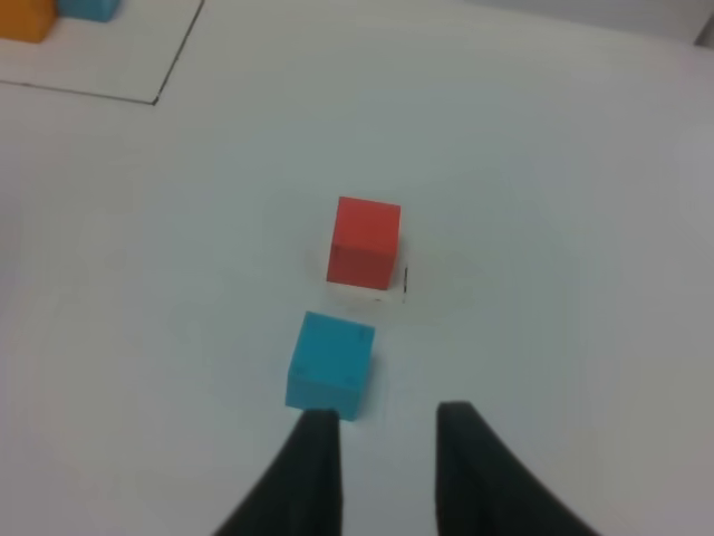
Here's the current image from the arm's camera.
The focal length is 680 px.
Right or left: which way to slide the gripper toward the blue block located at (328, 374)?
Left.
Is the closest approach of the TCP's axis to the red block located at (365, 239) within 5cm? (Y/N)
N.
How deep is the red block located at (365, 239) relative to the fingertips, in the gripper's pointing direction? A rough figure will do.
28cm.
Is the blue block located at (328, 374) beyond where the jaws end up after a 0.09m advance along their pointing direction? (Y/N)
Y.
